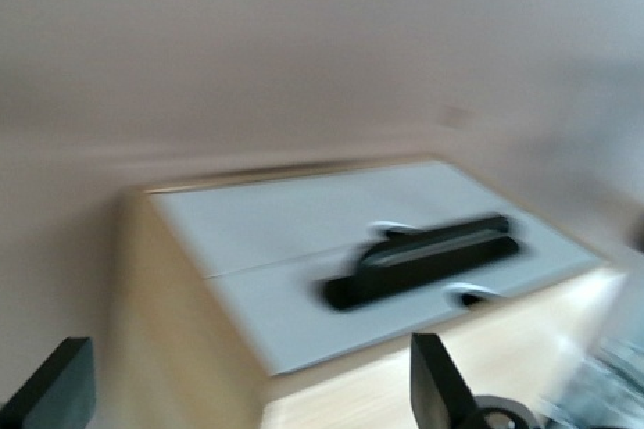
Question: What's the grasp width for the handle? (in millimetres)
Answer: 36 mm

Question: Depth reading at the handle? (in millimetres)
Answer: 355 mm

